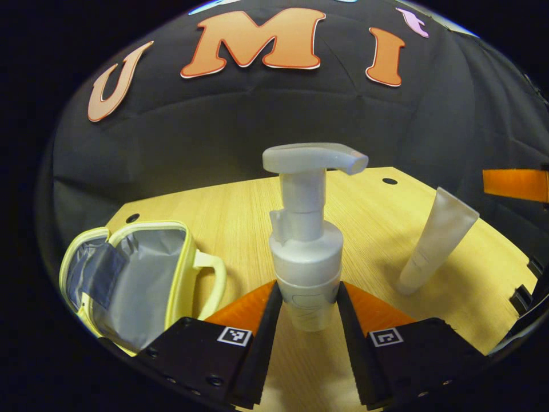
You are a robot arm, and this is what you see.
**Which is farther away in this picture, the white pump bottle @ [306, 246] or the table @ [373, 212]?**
The table

